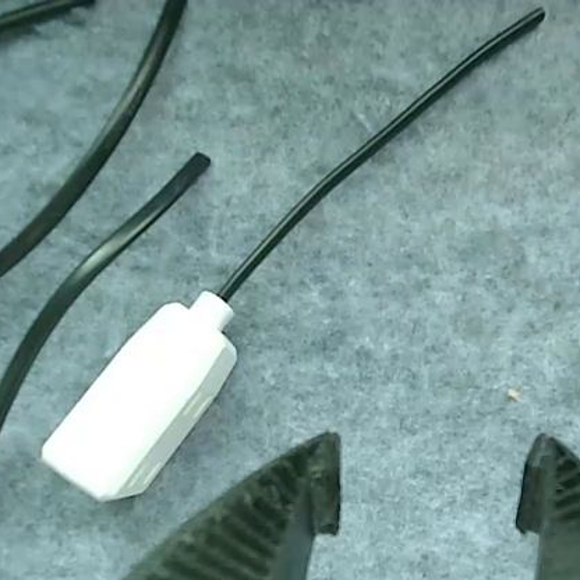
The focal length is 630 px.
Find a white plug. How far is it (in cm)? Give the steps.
Position in the image: (138, 410)
Edges: (79, 486), (224, 302)
Size in the image = √((224 - 79)² + (486 - 302)²) = 234 px
Physical size ≈ 5.6 cm
Distance = focal length × physical size / size in the image = 630 × 5.6 / 234 = 15.1 cm
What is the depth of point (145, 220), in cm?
16.9
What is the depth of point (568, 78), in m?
0.195
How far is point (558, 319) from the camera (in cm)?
18.6
